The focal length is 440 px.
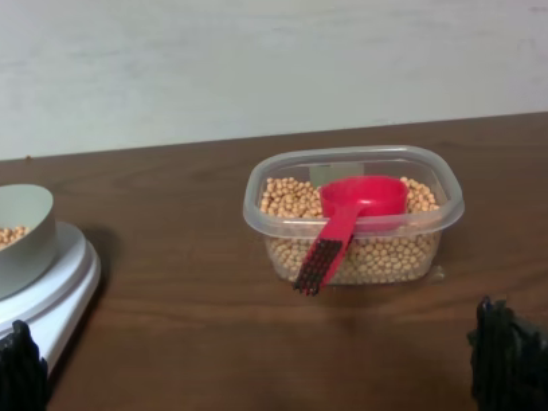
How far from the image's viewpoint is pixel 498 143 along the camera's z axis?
529 millimetres

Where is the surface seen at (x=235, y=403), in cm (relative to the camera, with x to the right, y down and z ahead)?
(-2.4, 12.4, 27.2)

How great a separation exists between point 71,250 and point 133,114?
0.30m

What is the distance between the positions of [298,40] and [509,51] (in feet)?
0.85

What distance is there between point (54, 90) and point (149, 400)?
0.48 meters

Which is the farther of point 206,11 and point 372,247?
point 206,11

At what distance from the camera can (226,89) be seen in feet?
1.91

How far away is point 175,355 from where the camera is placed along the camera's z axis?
12.08 inches

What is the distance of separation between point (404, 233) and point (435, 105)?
13.98 inches

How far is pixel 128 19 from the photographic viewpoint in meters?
0.54

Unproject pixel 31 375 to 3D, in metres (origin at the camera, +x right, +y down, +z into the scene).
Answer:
(-0.052, 0.037, 0.090)

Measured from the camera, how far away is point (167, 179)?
538 millimetres

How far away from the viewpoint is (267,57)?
55.9 cm

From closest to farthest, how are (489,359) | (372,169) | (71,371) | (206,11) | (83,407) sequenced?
(489,359) < (83,407) < (71,371) < (372,169) < (206,11)

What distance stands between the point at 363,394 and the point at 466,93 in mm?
451

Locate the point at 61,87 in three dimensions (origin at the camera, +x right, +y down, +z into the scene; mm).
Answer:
(-296, -163, 583)

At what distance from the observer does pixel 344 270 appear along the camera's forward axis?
334 millimetres

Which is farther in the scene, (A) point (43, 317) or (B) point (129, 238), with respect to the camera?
(B) point (129, 238)

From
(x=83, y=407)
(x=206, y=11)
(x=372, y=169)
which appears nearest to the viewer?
(x=83, y=407)

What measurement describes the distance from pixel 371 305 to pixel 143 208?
0.28m

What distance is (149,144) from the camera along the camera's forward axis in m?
0.63

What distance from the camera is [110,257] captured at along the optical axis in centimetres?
41.2

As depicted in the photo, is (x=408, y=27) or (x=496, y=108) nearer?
(x=408, y=27)
